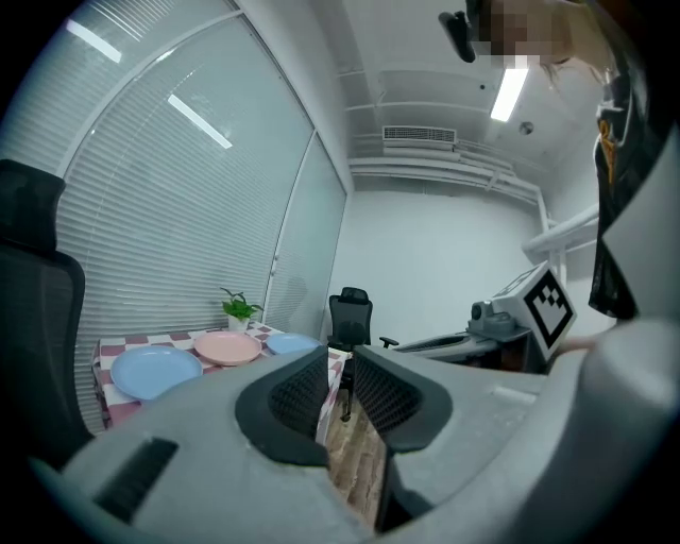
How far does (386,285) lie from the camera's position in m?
2.023

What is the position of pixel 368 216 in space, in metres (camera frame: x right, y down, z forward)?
(0.409, -0.770, 2.257)

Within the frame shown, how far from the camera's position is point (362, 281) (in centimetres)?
207.3

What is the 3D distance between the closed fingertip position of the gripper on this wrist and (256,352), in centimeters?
62.3

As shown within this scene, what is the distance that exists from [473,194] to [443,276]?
5.231 feet

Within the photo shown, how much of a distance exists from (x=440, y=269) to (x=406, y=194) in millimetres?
1234

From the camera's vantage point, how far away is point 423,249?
80.26 inches

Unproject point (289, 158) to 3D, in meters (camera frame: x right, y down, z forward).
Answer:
(-0.369, -0.803, 1.006)

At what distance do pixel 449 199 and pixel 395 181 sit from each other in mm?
917

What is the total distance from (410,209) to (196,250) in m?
2.465

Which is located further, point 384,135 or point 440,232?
point 440,232

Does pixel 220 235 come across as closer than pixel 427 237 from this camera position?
Yes

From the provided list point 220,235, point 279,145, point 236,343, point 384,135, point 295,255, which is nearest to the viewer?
point 236,343

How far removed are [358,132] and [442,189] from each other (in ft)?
5.262

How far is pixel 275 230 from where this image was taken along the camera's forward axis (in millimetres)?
1041

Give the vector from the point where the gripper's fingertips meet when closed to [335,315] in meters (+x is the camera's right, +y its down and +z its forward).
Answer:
(-0.062, 0.448, 1.579)

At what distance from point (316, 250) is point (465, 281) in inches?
79.26

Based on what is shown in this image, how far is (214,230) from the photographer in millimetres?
628

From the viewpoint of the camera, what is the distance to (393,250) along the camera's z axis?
6.881 feet

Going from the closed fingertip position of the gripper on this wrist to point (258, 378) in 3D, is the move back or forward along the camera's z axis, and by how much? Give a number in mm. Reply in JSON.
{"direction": "back", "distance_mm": 48}

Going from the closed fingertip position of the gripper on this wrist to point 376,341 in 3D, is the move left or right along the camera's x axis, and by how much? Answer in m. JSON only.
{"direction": "right", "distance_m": 0.457}

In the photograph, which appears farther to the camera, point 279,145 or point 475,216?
point 475,216

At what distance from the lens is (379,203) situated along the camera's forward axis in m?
2.279

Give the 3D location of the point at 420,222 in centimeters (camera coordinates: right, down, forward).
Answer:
(115.2, -66.7, 212.0)

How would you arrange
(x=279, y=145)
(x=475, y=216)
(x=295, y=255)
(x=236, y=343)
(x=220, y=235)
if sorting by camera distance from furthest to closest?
(x=475, y=216) → (x=295, y=255) → (x=279, y=145) → (x=220, y=235) → (x=236, y=343)

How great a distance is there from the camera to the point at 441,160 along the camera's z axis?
164.1 cm

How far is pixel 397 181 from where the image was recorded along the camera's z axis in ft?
7.642
